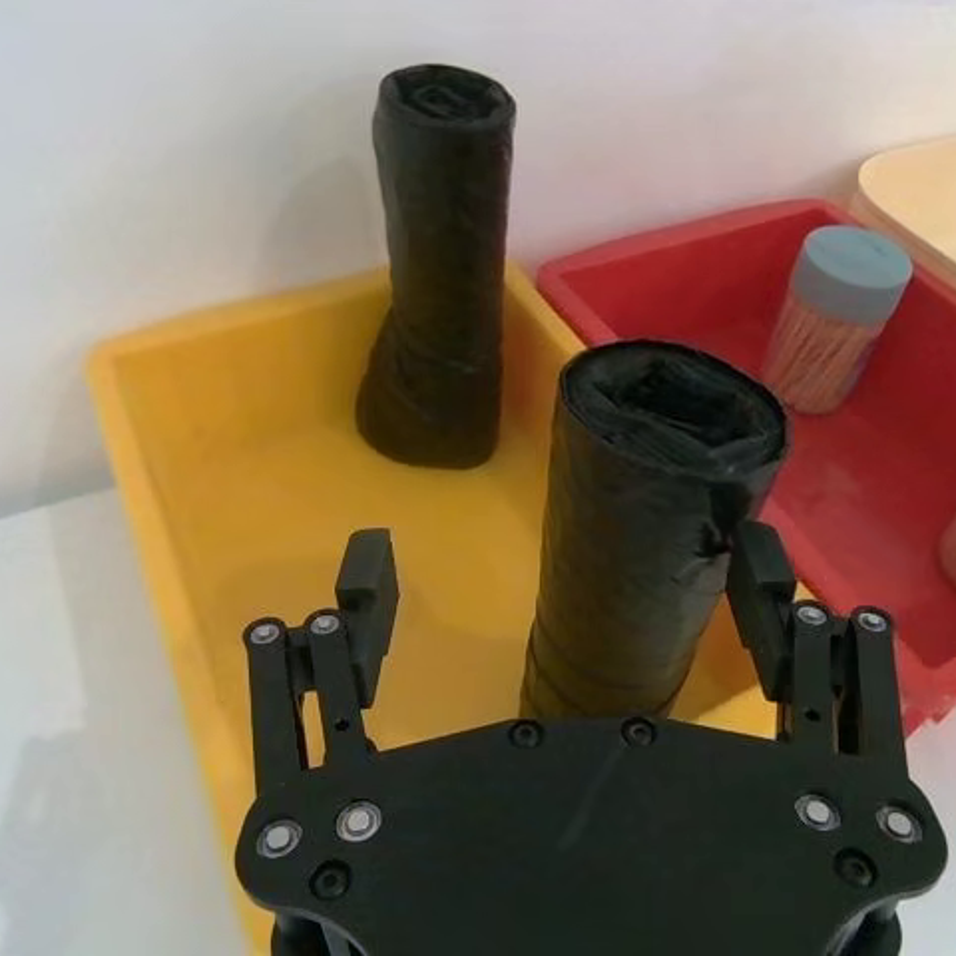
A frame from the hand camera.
Question: What's the grasp width for the garbage bag at (427, 409)?
Answer: about 4.3 centimeters

Question: Give me the longest visible dimension of the garbage bag at (427, 409).
Answer: about 16.3 centimeters

Question: How far from the camera would you say the garbage bag at (427, 409) is?
Answer: about 33.8 centimeters

